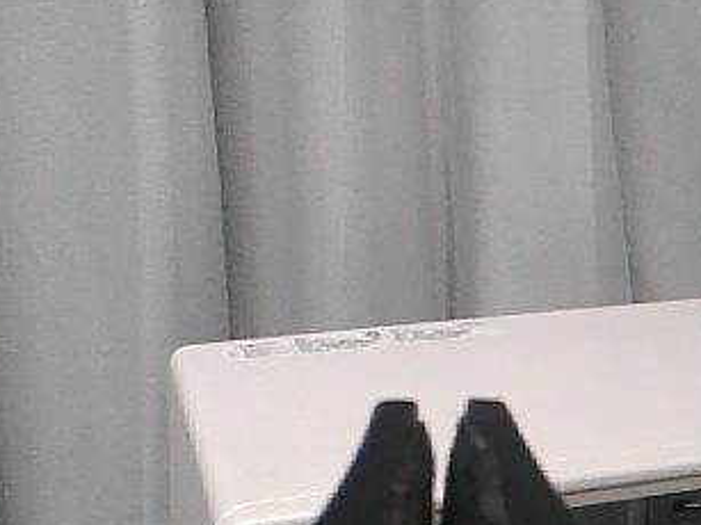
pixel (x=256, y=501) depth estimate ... 0.427 m.
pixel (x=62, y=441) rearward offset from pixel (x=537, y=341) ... 0.131 m.
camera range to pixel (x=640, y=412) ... 0.502 m.
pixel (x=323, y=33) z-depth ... 0.693 m.
